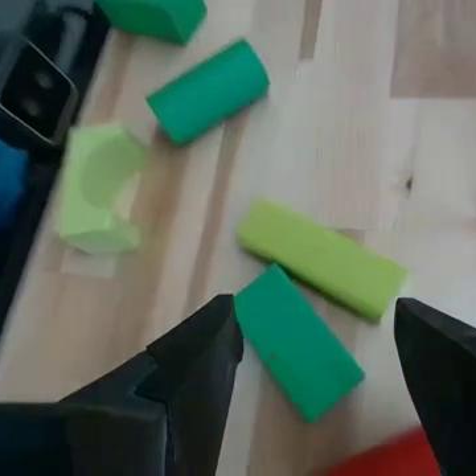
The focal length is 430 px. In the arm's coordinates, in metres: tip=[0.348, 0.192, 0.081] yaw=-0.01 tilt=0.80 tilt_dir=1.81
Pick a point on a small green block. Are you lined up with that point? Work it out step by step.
Small green block: pixel (311, 364)
Going straight down, the gripper lands at: (345, 355)
Offset right in the image ≈ -0.013 m
Offset up in the image ≈ -0.003 m
Image right, in the arm's axes = (cos(yaw), sin(yaw)) = (cos(-0.01), sin(-0.01)) = (1.000, -0.010)
Image up, in the arm's axes = (-sin(yaw), cos(yaw)) = (0.010, 1.000)
Move = offset right × image right + offset up × image up = -0.013 × (1.000, -0.010) + (-0.003) × (0.010, 1.000) = (-0.013, -0.003) m
Goal = tip + move = (0.348, 0.192) + (-0.013, -0.003) = (0.335, 0.189) m
Distance to move = √((-0.013)² + (-0.003)²) = 0.013 m
Lined up (within 0.02 m)? 0.013 < 0.02, so yes
